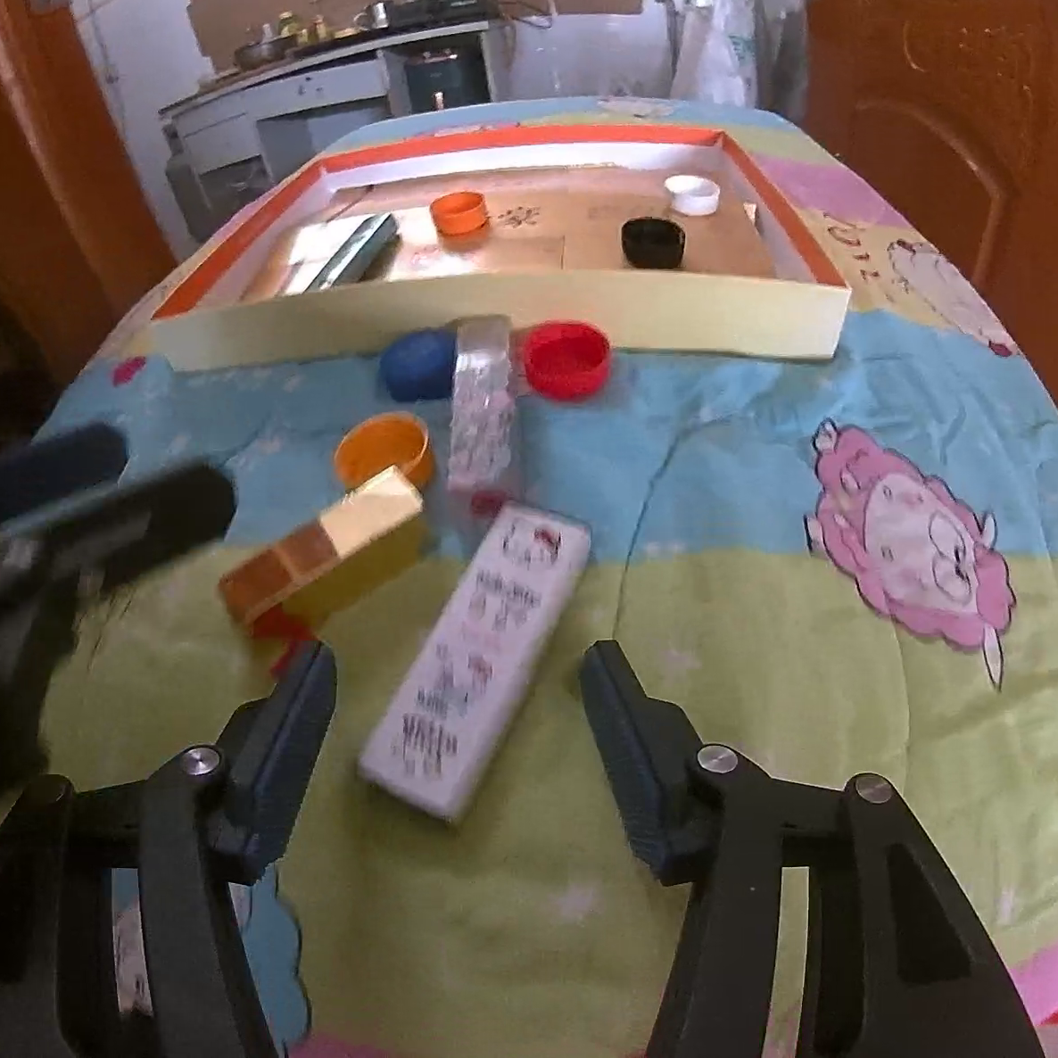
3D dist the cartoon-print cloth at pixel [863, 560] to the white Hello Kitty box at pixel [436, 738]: 12 centimetres.
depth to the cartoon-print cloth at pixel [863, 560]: 12 centimetres.
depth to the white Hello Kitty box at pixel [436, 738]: 11 centimetres.
